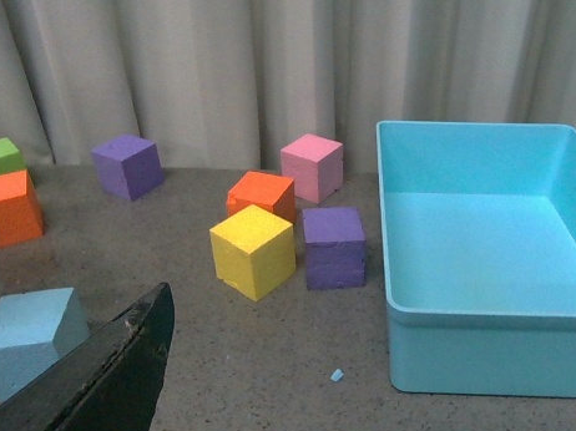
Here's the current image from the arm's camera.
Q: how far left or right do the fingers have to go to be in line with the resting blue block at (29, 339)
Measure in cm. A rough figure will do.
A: left: 23 cm
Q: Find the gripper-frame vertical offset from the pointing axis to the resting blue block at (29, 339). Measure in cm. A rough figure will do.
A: down: 21 cm
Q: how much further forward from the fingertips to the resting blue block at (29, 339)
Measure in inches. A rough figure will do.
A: 7 in
